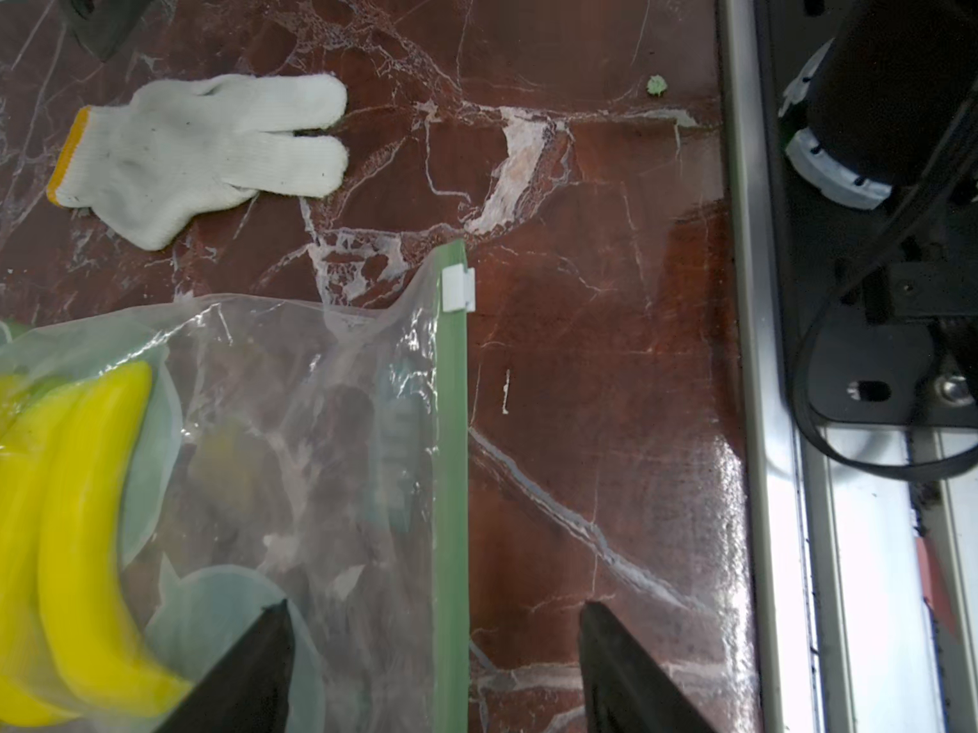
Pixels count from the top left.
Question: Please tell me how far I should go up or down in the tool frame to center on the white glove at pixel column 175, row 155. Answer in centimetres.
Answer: up: 8.5 centimetres

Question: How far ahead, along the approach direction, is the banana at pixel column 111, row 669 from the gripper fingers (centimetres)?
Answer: 5.0 centimetres

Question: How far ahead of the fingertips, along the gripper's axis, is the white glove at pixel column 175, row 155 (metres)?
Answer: 0.216 metres

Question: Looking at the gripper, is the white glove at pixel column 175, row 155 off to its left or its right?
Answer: left

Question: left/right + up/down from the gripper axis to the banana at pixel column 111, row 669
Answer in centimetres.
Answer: left: 13.9 centimetres / down: 9.8 centimetres

